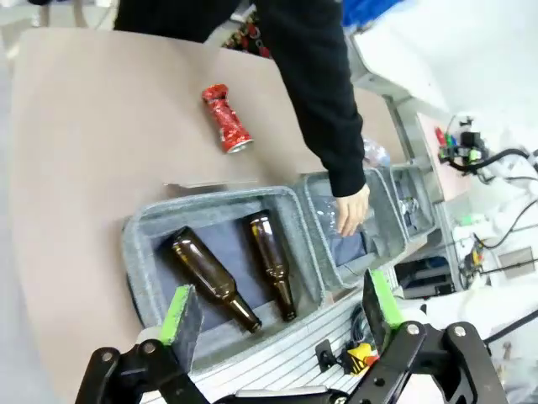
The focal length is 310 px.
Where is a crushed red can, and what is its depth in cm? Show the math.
Location: (236, 138)
Edges: (210, 87), (239, 149)
Span in pixels = sqrt((239 - 210)^2 + (149 - 87)^2) = 68 px
True span ≈ 12.4 cm
Distance from the camera = focal length * true span / span in pixels = 310 * 12.4 / 68 = 56.5 cm
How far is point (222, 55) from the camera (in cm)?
60.5
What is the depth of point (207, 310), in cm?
44.2
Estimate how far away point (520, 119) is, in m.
2.411
